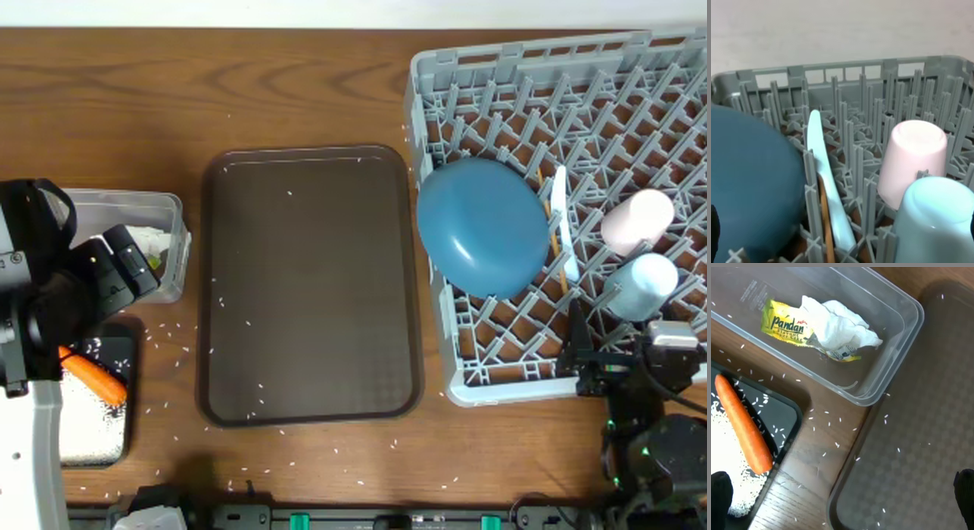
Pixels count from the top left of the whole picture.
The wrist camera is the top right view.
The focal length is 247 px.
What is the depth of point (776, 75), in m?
0.47
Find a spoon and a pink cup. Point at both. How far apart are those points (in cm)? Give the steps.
Spoon: pixel (822, 174), depth ~ 27.4 cm
Pink cup: pixel (911, 164), depth ~ 24.3 cm
Gap across the image ~ 9.2 cm
Depth gap = 27.4 - 24.3 = 3.1 cm
Straight-line distance = sqrt(gap across the image**2 + depth gap**2) = sqrt(9.2**2 + 3.1**2) = 9.7 cm
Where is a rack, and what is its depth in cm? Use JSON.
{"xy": [856, 72], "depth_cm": 49.4}
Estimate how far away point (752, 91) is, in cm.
48.1
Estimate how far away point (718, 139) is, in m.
0.23
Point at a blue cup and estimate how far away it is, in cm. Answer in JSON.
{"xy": [939, 220], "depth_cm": 16.5}
